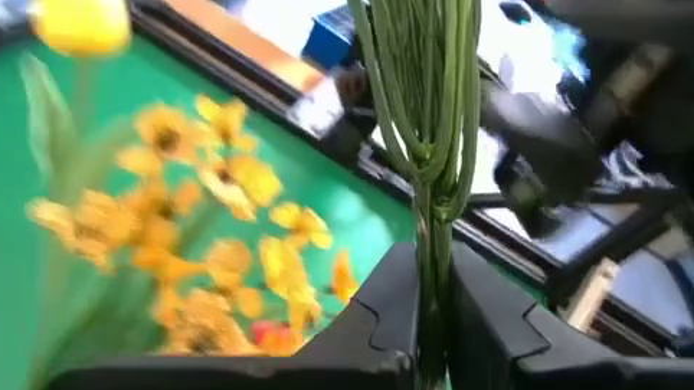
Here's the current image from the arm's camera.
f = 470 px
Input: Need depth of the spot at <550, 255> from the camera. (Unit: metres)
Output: 0.687 m.
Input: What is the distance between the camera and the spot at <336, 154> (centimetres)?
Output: 64.2 cm.
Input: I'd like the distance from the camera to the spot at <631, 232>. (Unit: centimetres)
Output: 58.6 cm.
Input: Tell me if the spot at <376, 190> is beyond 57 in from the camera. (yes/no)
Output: No.
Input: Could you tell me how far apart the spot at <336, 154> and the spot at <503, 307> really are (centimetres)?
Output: 57.6 cm.
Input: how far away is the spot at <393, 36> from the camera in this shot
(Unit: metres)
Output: 0.088 m.
